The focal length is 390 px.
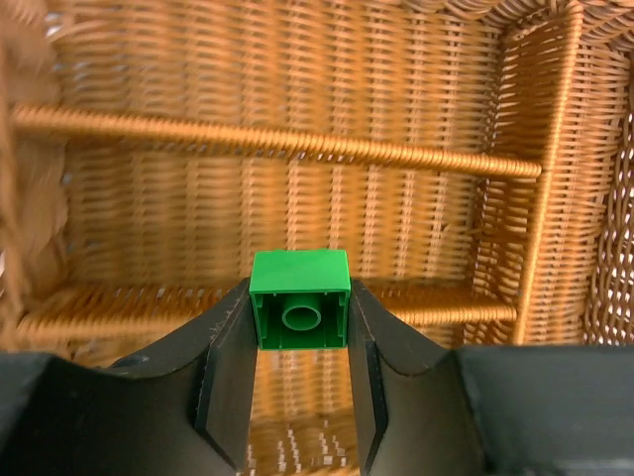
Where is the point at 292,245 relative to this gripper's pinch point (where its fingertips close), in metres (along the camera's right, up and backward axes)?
(-0.011, 0.014, -0.090)

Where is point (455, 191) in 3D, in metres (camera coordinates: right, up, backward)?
(0.091, 0.031, -0.261)

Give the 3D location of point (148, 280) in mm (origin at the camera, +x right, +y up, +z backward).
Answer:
(-99, -24, -221)

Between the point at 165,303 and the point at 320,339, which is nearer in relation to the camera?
the point at 320,339

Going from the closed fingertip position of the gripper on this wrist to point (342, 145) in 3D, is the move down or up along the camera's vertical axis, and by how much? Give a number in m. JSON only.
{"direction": "up", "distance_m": 0.062}

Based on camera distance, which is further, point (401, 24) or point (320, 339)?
point (401, 24)

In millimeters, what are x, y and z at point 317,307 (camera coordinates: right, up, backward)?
(-1, -23, -130)

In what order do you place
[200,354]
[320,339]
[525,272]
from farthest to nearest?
[525,272]
[320,339]
[200,354]

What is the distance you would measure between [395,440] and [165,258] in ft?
0.623

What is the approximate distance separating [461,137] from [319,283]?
0.179 meters

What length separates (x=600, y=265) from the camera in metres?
0.295

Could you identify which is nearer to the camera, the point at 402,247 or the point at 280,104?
the point at 280,104

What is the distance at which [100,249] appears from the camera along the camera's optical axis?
0.695 feet

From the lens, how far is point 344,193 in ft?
0.794

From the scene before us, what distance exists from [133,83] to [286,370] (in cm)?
19.1

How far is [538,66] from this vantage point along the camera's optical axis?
8.64 inches

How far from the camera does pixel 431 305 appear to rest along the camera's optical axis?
22.4cm

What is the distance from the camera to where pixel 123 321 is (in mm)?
169

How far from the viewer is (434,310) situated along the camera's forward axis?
0.711 feet

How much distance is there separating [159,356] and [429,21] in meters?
0.241

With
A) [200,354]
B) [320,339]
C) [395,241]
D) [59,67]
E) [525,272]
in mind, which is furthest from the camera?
[395,241]

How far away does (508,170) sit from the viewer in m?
0.208

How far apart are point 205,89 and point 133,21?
0.047 metres

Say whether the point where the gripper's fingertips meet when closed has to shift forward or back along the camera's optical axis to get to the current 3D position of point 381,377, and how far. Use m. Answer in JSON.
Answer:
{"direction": "back", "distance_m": 0.082}

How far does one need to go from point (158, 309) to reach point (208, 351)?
0.122m

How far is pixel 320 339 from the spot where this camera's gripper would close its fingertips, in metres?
0.022

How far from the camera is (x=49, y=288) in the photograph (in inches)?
7.33
